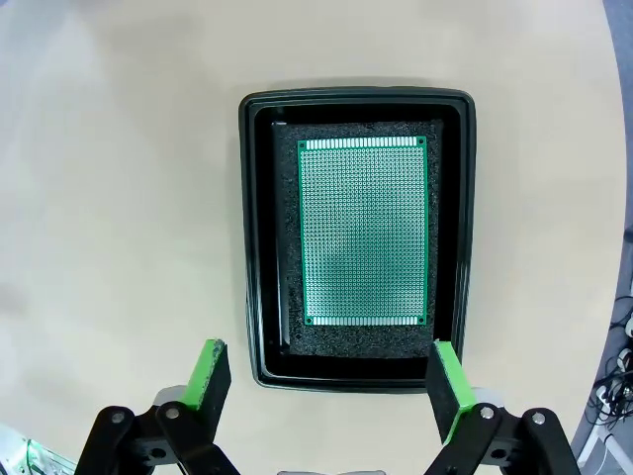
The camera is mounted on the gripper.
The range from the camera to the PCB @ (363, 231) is 21.8 centimetres.
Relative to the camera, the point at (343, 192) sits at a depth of 21.5 centimetres.
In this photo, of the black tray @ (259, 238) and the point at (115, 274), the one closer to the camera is the black tray @ (259, 238).
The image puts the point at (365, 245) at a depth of 21.9 centimetres.
